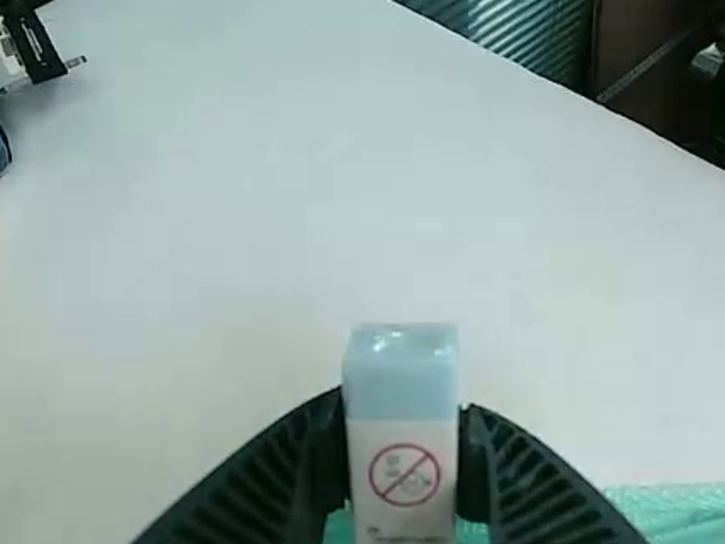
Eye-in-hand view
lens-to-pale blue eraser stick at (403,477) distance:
12.4cm
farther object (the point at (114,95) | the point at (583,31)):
the point at (583,31)
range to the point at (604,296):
40.8cm
